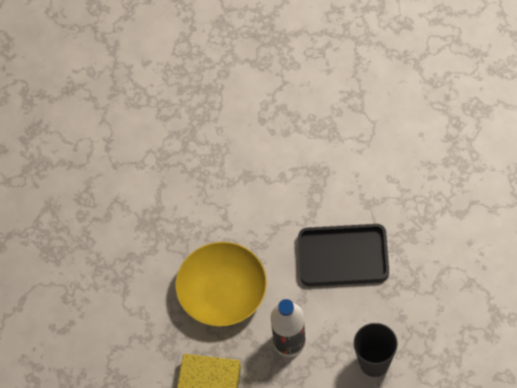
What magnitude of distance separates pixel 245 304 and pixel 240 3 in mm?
729

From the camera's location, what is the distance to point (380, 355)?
3013mm

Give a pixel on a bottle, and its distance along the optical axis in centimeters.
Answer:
[287,328], 290.1 centimeters

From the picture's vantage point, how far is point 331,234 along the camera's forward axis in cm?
313.7

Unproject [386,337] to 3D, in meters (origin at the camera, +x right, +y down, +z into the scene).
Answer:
(0.250, 0.280, 2.958)

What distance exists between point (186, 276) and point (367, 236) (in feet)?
1.25

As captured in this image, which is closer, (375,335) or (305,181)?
(375,335)

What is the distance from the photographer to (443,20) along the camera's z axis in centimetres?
335.4

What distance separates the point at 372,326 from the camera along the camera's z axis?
294.0 centimetres

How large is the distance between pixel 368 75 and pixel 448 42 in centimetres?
19.4

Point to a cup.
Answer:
[375, 348]

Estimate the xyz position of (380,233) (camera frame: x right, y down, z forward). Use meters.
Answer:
(0.251, 0.081, 3.132)

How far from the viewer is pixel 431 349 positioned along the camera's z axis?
3.02 metres

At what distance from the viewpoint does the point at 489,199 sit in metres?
3.16

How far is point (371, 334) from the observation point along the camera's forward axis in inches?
116.72

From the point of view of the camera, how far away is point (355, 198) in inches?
124.94

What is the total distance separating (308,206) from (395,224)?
184 mm
